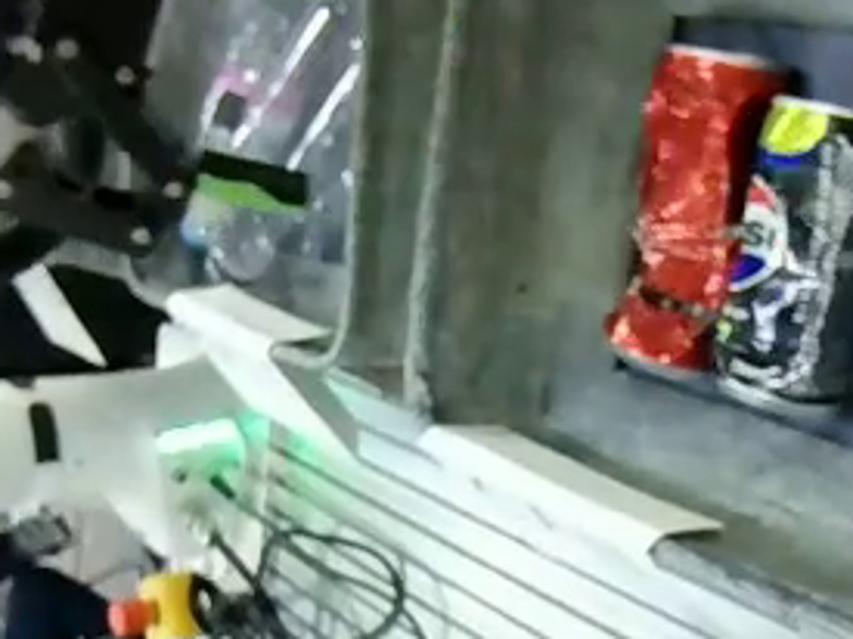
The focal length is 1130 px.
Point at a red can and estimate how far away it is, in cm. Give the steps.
Position in the image: (711, 94)
Opposite edges: (643, 362), (726, 54)
Apparent size = sqrt((726 - 643)^2 + (362 - 54)^2) = 319 px
Physical size ≈ 12.9 cm
Distance = focal length * physical size / apparent size = 1130 * 12.9 / 319 = 45.7 cm
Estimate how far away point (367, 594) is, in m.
0.947
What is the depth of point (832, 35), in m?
0.413
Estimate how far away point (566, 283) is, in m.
0.507
